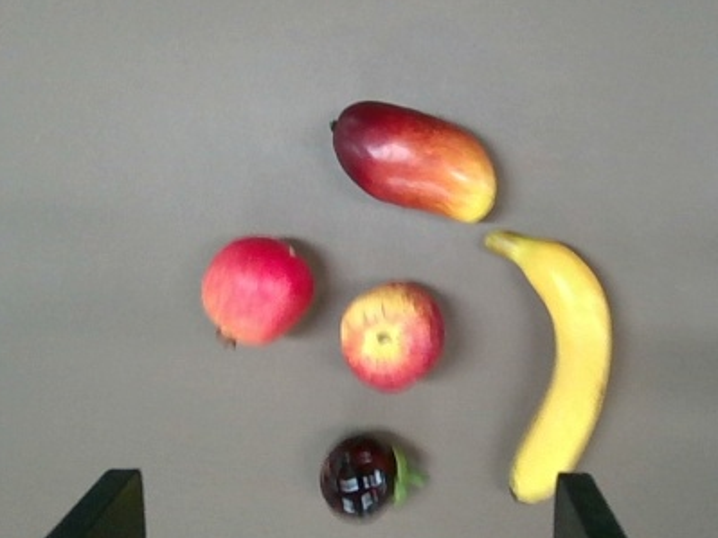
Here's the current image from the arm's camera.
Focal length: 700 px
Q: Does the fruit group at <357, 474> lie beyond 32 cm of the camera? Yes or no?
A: Yes.
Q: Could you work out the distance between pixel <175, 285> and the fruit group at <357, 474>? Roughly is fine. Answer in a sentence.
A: The distance is about 21 cm.
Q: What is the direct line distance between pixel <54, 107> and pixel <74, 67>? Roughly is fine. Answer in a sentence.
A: I get 4 cm.
